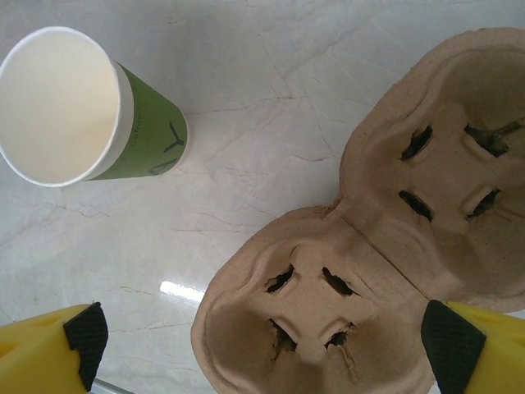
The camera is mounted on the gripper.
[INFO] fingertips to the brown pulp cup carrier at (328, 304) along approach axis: 7.3 cm.
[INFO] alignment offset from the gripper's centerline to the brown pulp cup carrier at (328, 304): Right by 3.9 cm and down by 6.5 cm.
